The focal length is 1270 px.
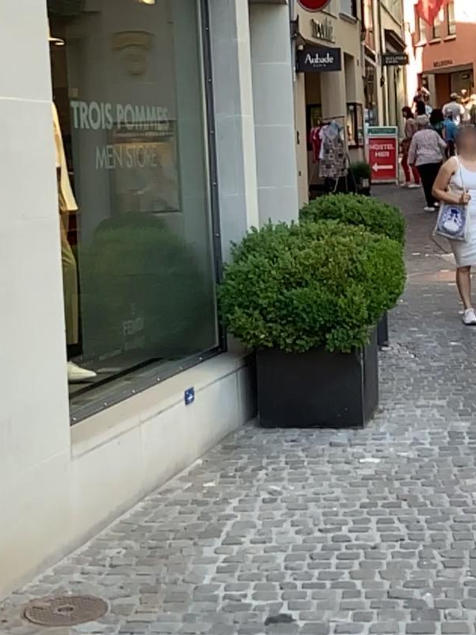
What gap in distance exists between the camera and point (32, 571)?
4924 millimetres

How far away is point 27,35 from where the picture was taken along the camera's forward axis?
4817 mm

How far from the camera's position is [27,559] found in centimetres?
490

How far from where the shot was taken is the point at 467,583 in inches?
180

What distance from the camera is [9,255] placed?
4759mm

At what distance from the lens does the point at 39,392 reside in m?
4.92
